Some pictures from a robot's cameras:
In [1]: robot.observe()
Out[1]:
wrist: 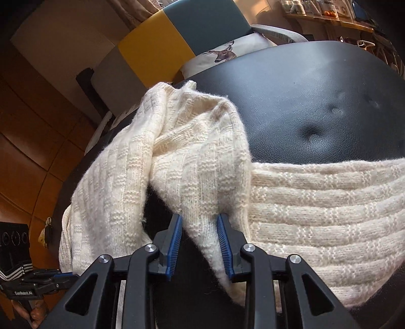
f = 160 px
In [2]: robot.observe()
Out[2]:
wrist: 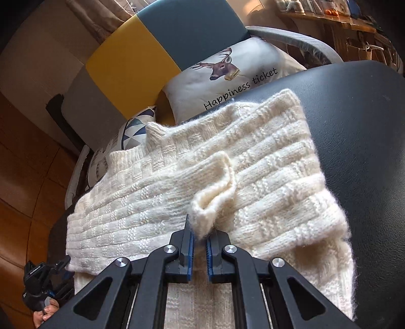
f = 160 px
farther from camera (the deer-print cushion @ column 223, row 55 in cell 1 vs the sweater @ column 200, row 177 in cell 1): the deer-print cushion
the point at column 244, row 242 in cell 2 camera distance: 9.6 cm
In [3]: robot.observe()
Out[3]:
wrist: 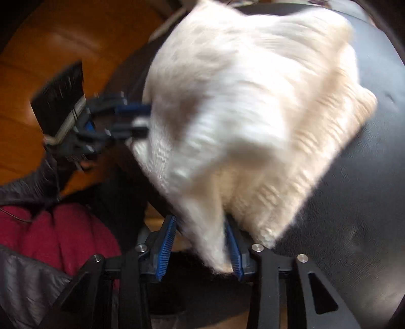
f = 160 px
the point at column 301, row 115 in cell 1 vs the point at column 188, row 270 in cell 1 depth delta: 2.3 cm
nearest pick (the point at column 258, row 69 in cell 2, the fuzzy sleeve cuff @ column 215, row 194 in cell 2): the fuzzy sleeve cuff @ column 215, row 194 in cell 2
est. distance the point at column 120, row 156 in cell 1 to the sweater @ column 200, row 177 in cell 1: 9.3 cm
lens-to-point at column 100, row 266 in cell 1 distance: 5.5 cm
